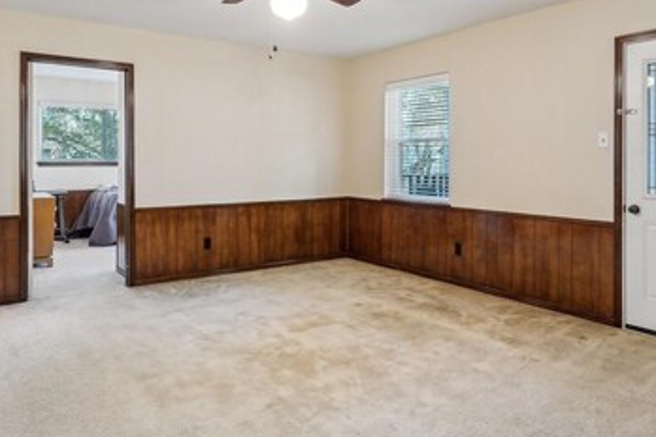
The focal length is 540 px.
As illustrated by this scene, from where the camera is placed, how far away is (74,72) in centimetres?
798

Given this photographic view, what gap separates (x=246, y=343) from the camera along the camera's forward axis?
12.2 feet

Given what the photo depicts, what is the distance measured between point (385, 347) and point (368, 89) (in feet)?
11.9

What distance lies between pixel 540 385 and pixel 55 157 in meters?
7.95

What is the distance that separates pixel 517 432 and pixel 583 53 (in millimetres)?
2991

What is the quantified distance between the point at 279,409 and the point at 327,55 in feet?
15.3

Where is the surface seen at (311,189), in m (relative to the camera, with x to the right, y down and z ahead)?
(-0.20, -0.38, 6.53)

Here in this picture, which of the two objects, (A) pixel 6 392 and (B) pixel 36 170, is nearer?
(A) pixel 6 392

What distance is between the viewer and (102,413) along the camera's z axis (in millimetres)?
2710

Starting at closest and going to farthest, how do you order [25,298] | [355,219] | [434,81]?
[25,298] → [434,81] → [355,219]

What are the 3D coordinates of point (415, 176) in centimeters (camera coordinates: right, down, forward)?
(96, -49, 601)

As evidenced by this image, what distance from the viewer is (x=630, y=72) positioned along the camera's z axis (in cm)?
395

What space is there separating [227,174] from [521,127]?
2.99 m

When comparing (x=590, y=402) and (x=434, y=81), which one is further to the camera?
(x=434, y=81)

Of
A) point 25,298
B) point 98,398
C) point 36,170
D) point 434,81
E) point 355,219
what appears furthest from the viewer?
point 36,170

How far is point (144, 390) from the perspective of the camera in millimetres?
2973

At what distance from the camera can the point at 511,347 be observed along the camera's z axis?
3.70 metres

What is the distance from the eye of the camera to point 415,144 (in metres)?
5.94

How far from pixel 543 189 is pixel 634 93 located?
1.03m

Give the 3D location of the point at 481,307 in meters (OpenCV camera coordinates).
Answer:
(1.26, 0.71, 4.63)

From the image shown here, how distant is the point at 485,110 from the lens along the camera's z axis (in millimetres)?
5017

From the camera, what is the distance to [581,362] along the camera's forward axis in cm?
347

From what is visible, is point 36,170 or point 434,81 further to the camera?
point 36,170
